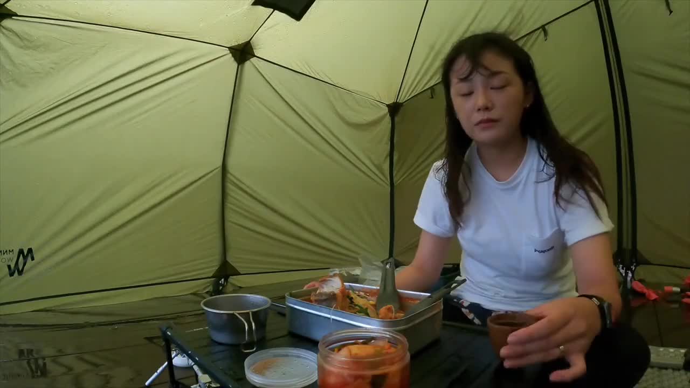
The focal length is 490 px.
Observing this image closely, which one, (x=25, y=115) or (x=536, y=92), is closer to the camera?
(x=536, y=92)

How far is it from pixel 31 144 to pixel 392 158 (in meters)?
1.89

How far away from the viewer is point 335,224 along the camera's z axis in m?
2.85

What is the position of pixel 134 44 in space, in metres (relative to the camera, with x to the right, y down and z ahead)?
(-0.90, -0.63, 2.06)

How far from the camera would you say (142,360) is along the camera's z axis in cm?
172

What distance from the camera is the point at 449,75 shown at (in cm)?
106

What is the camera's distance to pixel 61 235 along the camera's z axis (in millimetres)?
2104

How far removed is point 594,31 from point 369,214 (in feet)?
5.01

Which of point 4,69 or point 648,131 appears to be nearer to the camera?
point 4,69

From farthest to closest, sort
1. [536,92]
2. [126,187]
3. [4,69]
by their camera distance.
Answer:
[126,187], [4,69], [536,92]

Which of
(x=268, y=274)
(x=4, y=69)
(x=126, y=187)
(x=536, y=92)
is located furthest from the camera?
(x=268, y=274)

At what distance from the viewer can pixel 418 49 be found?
2.59 metres

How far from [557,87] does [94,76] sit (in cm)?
224

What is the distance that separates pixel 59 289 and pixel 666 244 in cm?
291

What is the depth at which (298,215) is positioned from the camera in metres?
2.73

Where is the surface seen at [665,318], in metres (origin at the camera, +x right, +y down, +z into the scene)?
(1.38, 0.53, 2.08)

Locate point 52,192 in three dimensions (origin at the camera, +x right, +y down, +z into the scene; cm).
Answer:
(-124, -1, 206)

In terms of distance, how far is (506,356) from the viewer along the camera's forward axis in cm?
66

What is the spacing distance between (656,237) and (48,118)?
2915 mm

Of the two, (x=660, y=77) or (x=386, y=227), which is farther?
(x=386, y=227)

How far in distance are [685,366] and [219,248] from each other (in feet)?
6.63

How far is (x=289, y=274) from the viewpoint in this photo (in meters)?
2.74

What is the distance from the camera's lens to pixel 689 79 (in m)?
2.25
